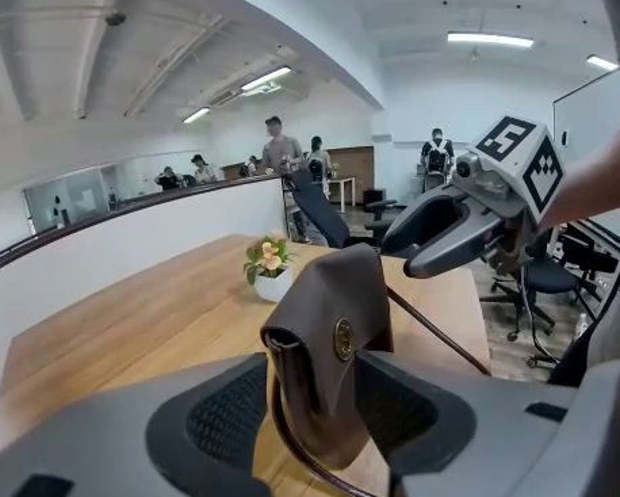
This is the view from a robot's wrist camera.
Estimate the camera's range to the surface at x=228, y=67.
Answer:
328.4 cm
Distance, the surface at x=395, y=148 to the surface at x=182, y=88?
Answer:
527.5 cm
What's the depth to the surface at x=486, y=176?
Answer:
15.9 cm
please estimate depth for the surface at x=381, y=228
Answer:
130.4 cm
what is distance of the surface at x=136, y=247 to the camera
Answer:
62.8 cm
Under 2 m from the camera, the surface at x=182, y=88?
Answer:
no
